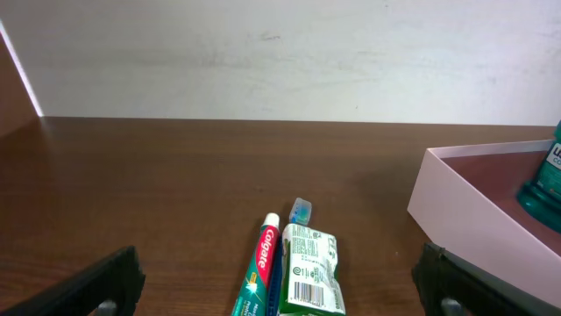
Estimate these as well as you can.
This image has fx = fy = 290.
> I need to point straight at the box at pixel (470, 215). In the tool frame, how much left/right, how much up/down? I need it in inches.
right 6.8 in / down 3.4 in
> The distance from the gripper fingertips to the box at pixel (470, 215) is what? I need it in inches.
9.3 in
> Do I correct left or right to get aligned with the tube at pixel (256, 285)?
left
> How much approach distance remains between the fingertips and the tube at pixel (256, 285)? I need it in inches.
4.2 in
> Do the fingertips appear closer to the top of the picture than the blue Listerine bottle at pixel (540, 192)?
no
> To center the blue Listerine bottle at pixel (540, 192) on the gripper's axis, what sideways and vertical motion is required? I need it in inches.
right 12.6 in / down 4.7 in
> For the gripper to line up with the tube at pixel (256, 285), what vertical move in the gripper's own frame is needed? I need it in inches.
down 5.6 in
